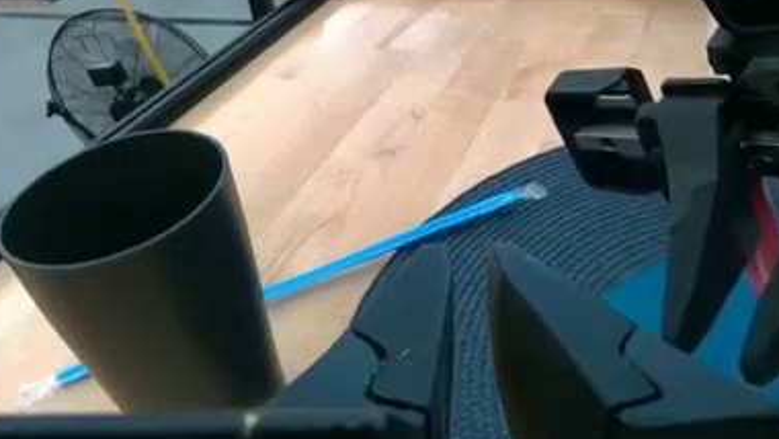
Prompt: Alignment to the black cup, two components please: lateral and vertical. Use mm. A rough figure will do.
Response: 90 mm left and 43 mm down should do it.

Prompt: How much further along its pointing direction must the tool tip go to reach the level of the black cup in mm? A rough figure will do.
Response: It's 75 mm.

